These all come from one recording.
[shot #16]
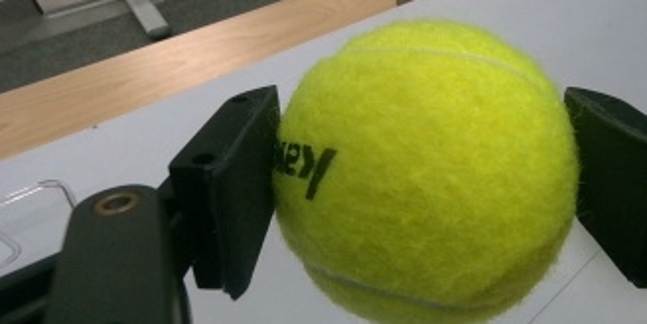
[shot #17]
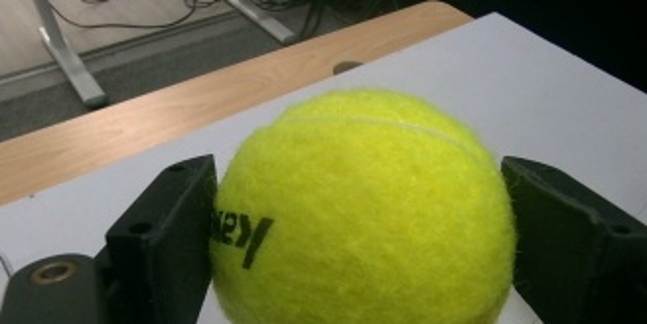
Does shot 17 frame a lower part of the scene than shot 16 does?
No.
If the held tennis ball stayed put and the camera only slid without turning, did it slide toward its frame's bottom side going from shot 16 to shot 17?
No.
